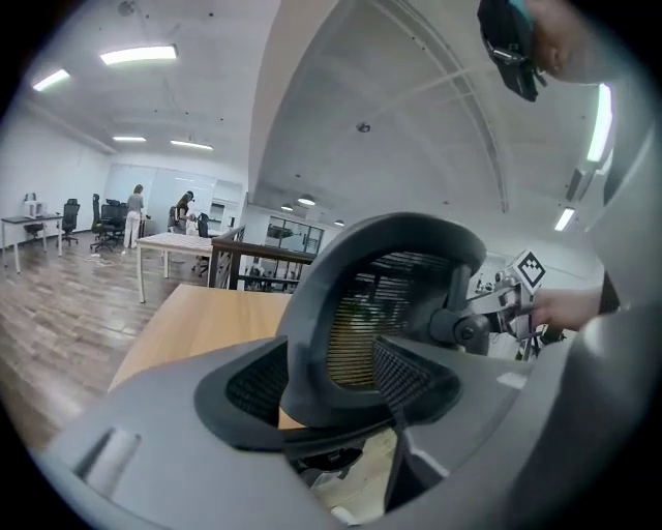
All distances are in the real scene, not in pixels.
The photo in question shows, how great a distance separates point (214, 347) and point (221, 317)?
7.66 inches

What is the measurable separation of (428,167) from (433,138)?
100.9 centimetres

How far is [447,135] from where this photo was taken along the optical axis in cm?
189.4

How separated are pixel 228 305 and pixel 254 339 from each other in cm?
28.2

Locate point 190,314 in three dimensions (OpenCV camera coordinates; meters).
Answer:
(-0.599, 0.222, 0.523)

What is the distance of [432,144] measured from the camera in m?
2.28

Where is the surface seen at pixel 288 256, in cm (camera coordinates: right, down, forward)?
(-34.0, -5.3, 123.8)

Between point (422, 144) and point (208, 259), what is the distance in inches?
188.60

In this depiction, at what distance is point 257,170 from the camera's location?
2562mm

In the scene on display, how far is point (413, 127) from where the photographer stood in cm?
208.1

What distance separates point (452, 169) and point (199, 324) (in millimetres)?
4662

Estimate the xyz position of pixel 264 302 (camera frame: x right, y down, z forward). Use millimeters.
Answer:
(-378, 231, 844)

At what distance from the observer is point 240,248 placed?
100.5 centimetres

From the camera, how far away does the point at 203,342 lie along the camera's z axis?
419mm

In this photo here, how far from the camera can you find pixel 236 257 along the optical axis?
1.01m

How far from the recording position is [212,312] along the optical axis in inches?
23.61

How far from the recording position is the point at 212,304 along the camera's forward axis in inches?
25.62
